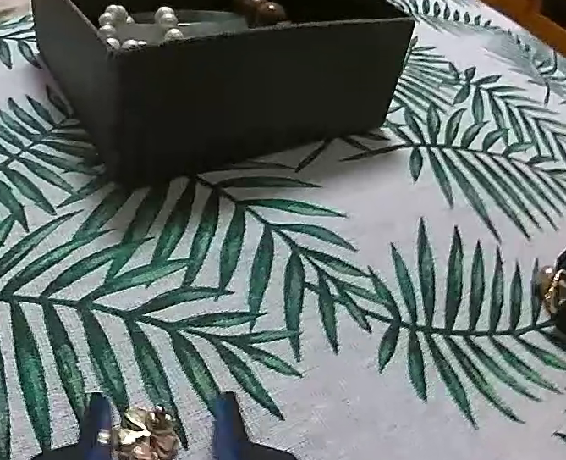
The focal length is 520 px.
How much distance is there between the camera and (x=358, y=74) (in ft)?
0.660

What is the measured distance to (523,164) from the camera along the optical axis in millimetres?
247

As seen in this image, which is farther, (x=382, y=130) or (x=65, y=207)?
(x=382, y=130)

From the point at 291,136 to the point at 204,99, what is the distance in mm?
49

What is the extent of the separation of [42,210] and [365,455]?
130 millimetres

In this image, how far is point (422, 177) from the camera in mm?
219

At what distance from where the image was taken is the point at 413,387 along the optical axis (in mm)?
147

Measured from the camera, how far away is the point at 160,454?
0.116 meters

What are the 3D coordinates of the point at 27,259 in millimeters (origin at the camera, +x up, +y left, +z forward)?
(-9, 80, 150)

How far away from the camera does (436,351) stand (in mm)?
157

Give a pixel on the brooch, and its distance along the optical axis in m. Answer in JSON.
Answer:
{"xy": [146, 438], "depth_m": 0.118}

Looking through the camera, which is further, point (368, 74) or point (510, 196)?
point (510, 196)

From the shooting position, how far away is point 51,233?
159mm

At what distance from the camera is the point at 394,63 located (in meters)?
0.208

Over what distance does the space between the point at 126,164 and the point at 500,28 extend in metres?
0.369

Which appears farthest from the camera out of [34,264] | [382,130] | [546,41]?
[546,41]

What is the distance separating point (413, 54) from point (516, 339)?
202 mm

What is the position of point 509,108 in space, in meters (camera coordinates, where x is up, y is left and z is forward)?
(0.074, -0.140, 0.290)
